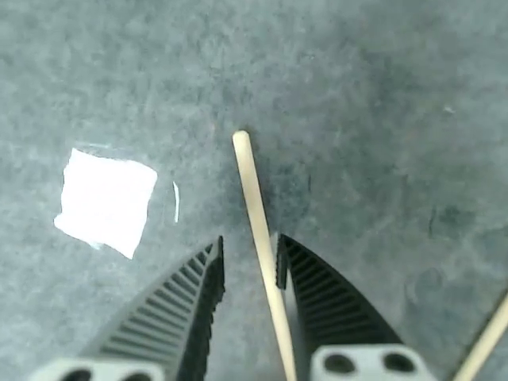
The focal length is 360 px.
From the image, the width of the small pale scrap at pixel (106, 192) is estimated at 3.1 centimeters.
